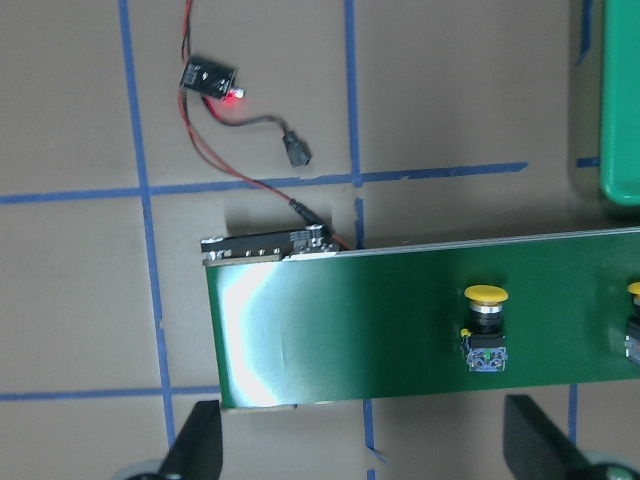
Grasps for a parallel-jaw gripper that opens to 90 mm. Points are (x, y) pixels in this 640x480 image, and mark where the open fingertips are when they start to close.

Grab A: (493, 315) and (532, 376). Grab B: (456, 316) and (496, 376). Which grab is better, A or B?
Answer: B

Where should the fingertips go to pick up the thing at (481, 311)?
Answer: [[452, 327], [510, 328]]

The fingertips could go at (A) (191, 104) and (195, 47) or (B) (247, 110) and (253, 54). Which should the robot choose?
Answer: A

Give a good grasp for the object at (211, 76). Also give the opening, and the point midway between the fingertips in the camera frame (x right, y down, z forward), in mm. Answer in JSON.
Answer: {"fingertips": [[207, 108], [221, 55]], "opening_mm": 57, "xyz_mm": [-116, -172, 498]}

